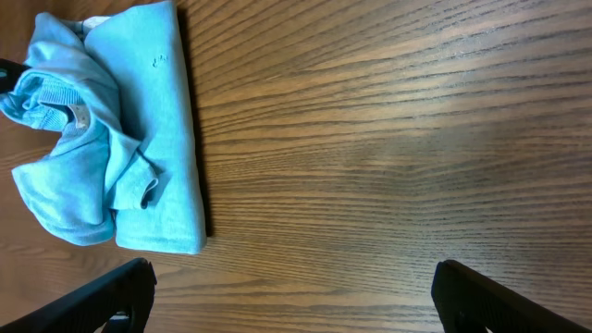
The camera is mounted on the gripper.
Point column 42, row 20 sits 10.5 inches from the camera.
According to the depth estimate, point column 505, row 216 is 6.5 inches from the camera.
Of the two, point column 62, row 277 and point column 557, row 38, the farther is point column 62, row 277.
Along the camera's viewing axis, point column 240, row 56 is 9.0 inches out.
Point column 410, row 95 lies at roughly 6.9 inches from the camera.
